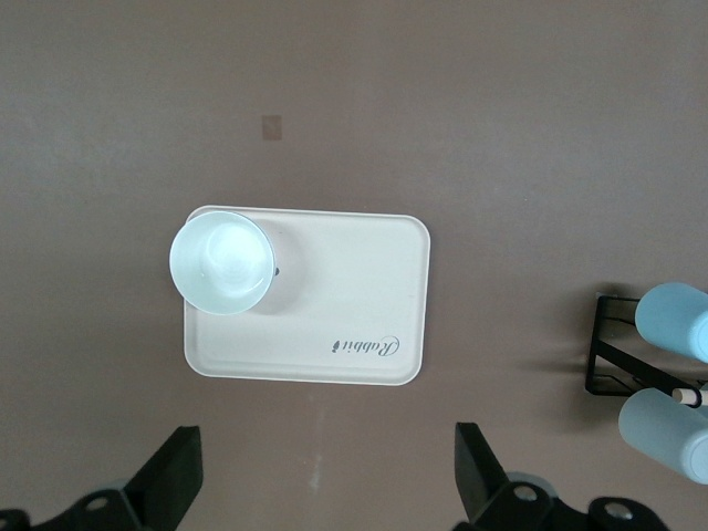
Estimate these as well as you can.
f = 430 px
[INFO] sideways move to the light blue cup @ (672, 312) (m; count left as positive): -0.328
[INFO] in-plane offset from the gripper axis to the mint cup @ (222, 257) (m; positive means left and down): (0.158, -0.046)
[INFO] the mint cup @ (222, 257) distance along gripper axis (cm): 37.3
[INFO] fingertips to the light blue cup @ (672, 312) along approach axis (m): 0.267
